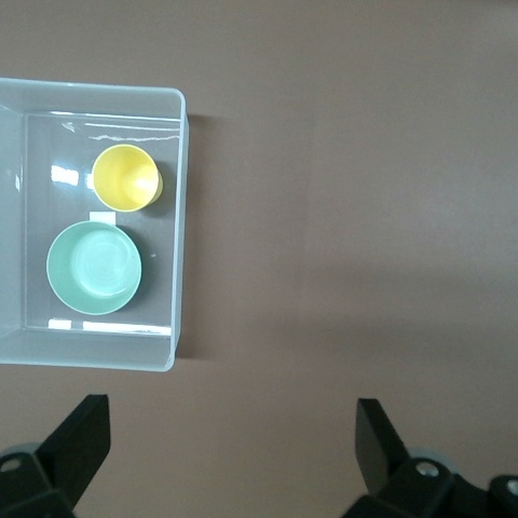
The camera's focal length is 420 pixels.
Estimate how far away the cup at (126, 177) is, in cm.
52.7
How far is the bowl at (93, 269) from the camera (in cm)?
52.2
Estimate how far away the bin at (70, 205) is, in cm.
47.9
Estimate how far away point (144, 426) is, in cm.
59.6
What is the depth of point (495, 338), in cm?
59.7
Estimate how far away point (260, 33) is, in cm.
54.8
